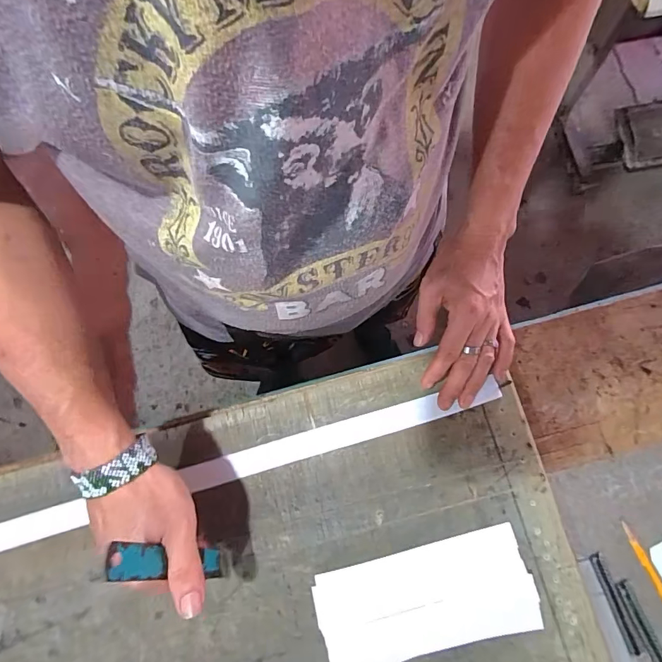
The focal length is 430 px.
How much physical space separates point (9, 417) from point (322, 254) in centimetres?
140.4

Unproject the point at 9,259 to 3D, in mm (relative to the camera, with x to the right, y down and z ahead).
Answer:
(-219, -48, 304)

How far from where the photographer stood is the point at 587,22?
343 mm

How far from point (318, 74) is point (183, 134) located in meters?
0.07

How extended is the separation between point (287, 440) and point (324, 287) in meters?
0.20

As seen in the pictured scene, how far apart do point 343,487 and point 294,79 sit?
1.159 feet

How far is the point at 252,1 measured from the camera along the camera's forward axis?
150 millimetres

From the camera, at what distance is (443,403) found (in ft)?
1.38

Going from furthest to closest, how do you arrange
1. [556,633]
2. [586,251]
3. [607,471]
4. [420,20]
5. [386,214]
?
[586,251] > [607,471] > [556,633] > [386,214] > [420,20]

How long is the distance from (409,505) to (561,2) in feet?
1.45

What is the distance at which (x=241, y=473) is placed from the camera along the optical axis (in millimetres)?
427

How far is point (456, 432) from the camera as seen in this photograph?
42.2 cm

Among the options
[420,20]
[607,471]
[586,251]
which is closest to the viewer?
[420,20]

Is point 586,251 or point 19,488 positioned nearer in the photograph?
point 19,488

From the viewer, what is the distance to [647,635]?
38.0 centimetres

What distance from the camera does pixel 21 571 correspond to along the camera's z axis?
16.51 inches

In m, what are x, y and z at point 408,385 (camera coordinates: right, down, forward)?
(0.081, 0.057, 0.438)

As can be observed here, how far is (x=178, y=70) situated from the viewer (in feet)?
0.56

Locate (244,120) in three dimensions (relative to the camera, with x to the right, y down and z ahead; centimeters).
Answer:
(-3.6, -8.8, 18.5)

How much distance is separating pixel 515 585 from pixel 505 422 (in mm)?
147

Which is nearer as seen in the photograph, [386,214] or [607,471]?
[386,214]

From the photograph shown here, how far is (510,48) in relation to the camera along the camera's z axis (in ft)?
1.17
